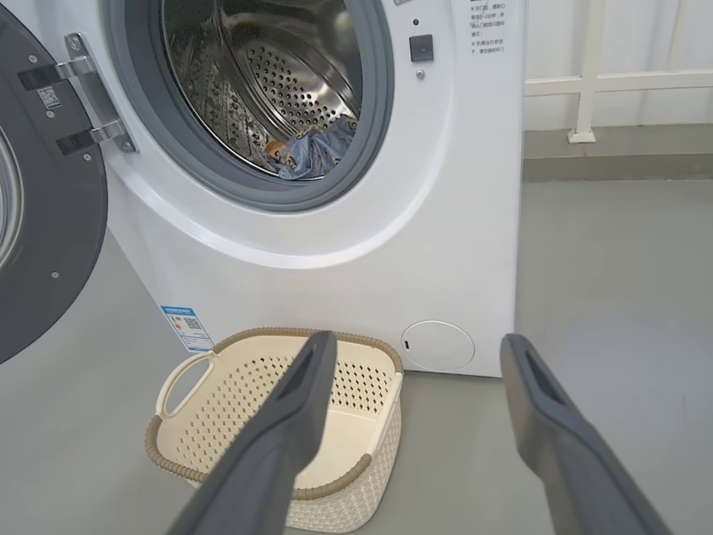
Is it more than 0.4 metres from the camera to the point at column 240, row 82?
Yes.

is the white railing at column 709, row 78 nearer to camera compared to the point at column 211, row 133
No.

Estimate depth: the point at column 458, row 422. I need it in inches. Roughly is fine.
22 inches.

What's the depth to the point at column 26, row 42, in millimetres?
446 millimetres.

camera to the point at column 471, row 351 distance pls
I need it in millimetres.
555 millimetres.

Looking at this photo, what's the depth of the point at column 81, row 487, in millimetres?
608 millimetres.

